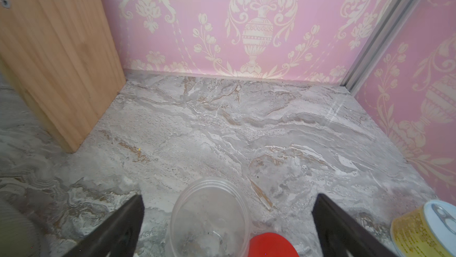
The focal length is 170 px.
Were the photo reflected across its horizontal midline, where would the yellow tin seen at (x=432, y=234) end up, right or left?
right
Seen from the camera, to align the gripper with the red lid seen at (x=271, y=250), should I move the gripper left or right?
right
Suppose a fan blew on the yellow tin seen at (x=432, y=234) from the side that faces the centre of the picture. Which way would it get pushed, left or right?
right
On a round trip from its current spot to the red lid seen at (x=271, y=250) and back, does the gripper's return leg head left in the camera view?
yes
